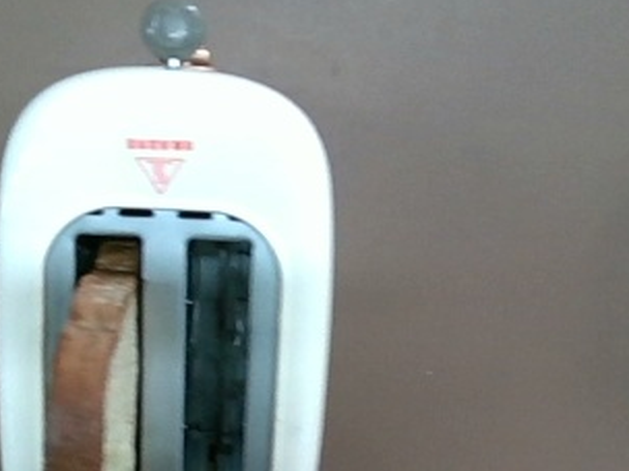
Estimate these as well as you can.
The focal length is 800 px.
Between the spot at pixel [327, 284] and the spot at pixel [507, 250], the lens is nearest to the spot at pixel [327, 284].
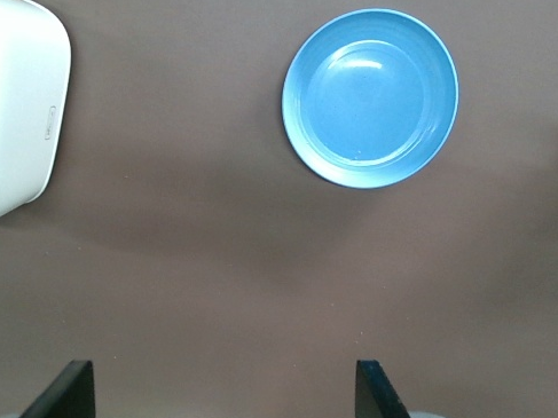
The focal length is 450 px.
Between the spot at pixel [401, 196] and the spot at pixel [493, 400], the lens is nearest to the spot at pixel [401, 196].
